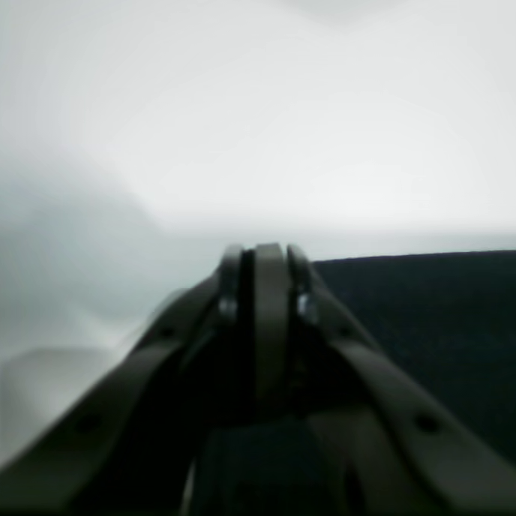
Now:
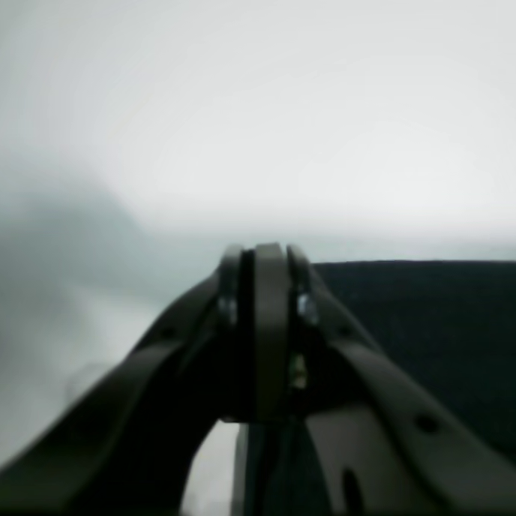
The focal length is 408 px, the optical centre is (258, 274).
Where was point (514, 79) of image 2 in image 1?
[462, 154]
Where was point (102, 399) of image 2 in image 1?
on the gripper
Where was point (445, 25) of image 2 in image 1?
[391, 93]
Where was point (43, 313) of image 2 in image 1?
out of view
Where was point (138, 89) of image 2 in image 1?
[46, 148]
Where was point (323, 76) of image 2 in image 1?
[261, 142]
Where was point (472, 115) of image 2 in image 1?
[418, 190]
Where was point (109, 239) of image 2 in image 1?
[11, 323]
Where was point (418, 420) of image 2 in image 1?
on the gripper
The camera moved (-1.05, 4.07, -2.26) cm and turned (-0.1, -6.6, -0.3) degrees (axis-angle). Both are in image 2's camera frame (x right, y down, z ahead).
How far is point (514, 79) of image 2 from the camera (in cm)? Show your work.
In image 1: (462, 154)
Lens distortion: small
With the camera's turn undone = (462, 154) rotated by (0.1, 6.6, 0.3) degrees = (525, 146)
Disparity in y = 146 - 79 = 67 px
Pixels from centre = 146 - 274 = -128 px
Depth = (focal length * move down - pixels from centre * move ahead) / disparity = (408 * 4.07 - (-128) * (-2.26)) / 67 = (1660.56 - 289.28) / 67 = 1371.28 / 67 = 20.5 cm
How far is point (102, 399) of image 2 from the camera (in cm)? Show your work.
In image 1: it moves with the camera, so can't triangulate
Estimated depth: about 6.7 cm
